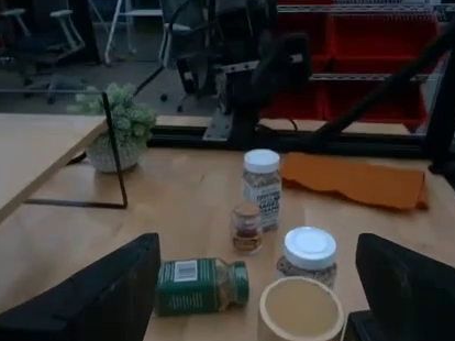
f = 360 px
<question>From the fingertips, how far forward (along the gripper axis) is the tan-lidded jar near (302,317)?
a: 10 cm b: 3 cm c: 6 cm</question>
<answer>a: 10 cm</answer>
<question>How much does the wrist need to advance for the fingertips to be even with the green jar near (201,284)?
a: 21 cm b: 35 cm</question>
<answer>a: 21 cm</answer>
<question>What lateral offset do the fingertips have to make up to be aligned with the tan-lidded jar near (302,317)?
a: left 4 cm b: right 4 cm</question>
<answer>b: right 4 cm</answer>
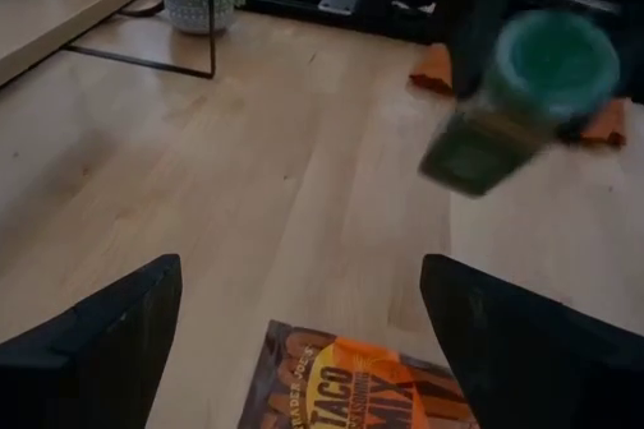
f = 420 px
<question>From the fingertips, how far forward (along the gripper axis) is the green-lidded jar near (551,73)?
a: 7 cm b: 4 cm</question>
<answer>a: 7 cm</answer>
<question>What lateral offset do the fingertips have to make up to be aligned with the green-lidded jar?
a: left 10 cm b: right 10 cm</question>
<answer>b: right 10 cm</answer>
